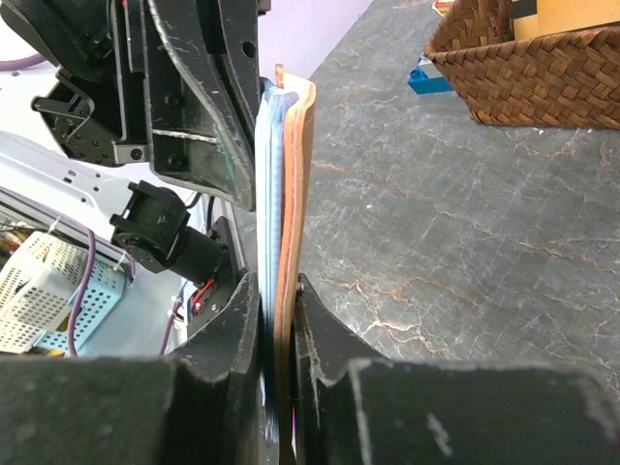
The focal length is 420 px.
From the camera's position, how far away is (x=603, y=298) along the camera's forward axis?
0.732 ft

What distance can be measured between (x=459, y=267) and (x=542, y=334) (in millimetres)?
71

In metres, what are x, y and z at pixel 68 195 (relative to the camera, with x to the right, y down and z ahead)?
(-0.260, -0.040, 0.432)

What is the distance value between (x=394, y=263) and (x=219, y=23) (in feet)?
0.726

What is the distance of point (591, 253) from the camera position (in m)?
0.239

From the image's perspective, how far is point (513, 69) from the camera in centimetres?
26.9

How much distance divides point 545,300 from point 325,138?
1.162 feet

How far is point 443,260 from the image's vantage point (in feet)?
1.009

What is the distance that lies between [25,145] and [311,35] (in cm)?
49.3

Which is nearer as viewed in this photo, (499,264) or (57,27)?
(57,27)

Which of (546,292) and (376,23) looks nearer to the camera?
(546,292)

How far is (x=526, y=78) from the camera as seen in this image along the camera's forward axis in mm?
269

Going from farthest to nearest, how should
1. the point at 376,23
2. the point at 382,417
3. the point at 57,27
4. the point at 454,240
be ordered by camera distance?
the point at 376,23
the point at 454,240
the point at 57,27
the point at 382,417

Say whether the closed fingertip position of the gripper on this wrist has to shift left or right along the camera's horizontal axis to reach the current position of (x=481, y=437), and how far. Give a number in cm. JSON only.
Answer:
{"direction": "right", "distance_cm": 2.4}

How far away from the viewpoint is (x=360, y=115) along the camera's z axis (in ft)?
1.644

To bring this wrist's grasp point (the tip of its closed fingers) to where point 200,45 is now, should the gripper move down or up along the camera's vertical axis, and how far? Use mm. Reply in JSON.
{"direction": "up", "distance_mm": 98}

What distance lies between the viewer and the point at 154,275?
740 mm

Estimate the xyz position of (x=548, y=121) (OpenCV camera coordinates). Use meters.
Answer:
(0.161, -0.075, 0.294)

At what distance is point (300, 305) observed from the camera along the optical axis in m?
0.108

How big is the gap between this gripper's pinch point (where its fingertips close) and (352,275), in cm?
22.5

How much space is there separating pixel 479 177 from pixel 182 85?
0.228 meters

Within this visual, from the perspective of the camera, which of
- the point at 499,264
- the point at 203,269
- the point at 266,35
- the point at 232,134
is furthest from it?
the point at 266,35

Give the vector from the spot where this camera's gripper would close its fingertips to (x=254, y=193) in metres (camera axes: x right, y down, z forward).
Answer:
(-0.010, -0.032, 0.012)

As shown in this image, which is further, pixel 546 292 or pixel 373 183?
pixel 373 183

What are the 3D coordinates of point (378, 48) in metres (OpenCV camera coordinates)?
(0.089, -0.243, 0.559)

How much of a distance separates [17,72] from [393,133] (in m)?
0.340

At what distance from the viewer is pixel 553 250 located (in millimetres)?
254
